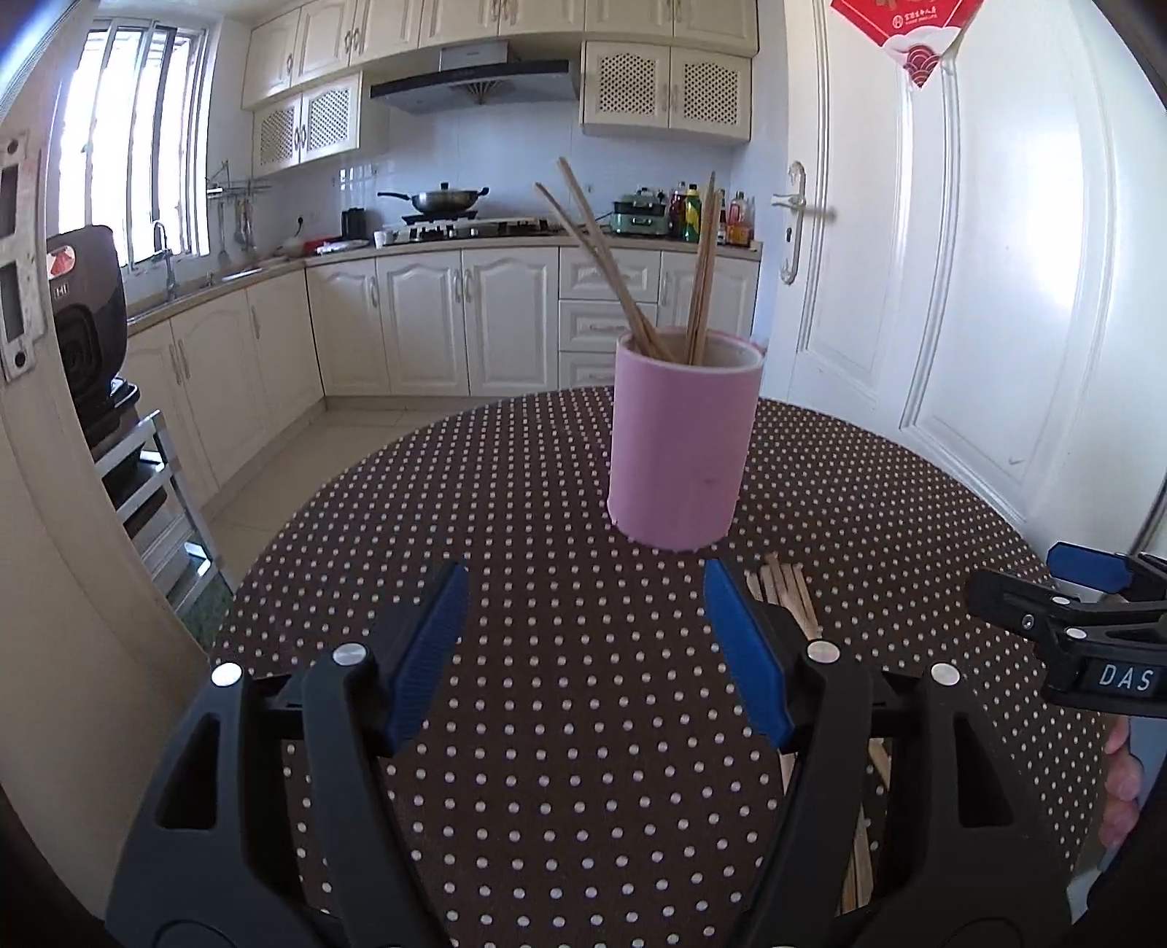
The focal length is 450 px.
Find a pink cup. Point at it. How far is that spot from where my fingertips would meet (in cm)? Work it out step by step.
Where the fingertips would meet: pixel (587, 571), depth ≈ 13.1 cm
Pink cup: pixel (683, 423), depth ≈ 21.4 cm
Forward = object depth - fingertip depth = 21.4 - 13.1 = 8.3 cm
Right of the fingertips ≈ 4.6 cm
Down from the fingertips ≈ -4.9 cm
Straight-line distance = √(forward² + right² + down²) = √(8.3² + 4.6² + (-4.9)²) = 10.7 cm
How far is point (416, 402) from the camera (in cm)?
199.0
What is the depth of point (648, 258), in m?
1.647
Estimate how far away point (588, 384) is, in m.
1.927
